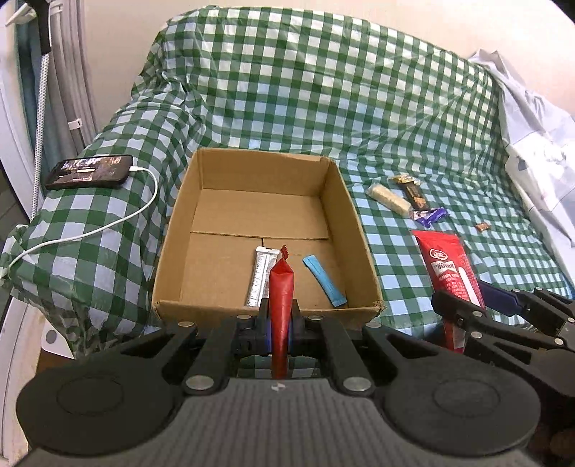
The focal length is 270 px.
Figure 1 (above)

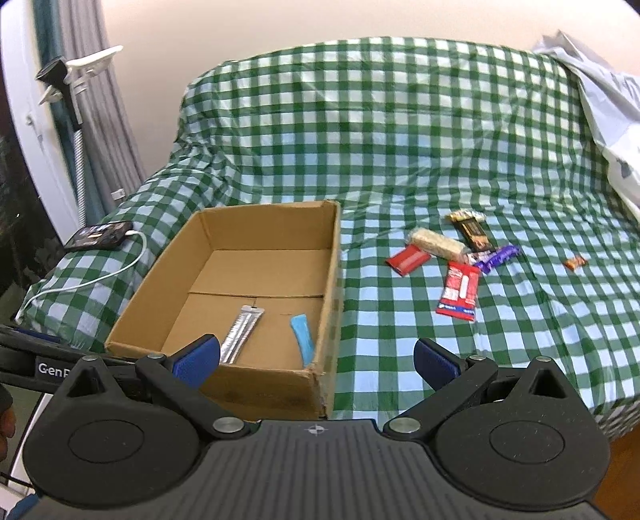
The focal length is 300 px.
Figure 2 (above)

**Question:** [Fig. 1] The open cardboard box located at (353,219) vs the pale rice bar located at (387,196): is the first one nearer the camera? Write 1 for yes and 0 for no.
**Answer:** 1

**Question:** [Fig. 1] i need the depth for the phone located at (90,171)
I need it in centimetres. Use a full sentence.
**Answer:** In camera coordinates, the phone located at (90,171) has a depth of 33.5cm.

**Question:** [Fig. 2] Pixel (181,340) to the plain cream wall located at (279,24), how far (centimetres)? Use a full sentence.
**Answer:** The Euclidean distance from pixel (181,340) to the plain cream wall located at (279,24) measures 88.2cm.

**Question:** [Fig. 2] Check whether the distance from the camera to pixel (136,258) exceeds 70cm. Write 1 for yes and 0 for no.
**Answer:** 0

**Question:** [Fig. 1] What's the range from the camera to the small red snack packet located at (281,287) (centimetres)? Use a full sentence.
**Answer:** The distance from the camera to the small red snack packet located at (281,287) is 11.4cm.

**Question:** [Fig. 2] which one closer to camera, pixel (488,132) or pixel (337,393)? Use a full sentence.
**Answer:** Of pixel (337,393) and pixel (488,132), the one nearer the lens is pixel (337,393).

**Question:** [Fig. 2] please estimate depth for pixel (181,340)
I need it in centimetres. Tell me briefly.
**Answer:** The camera's distance to pixel (181,340) comes out to 42.3cm.

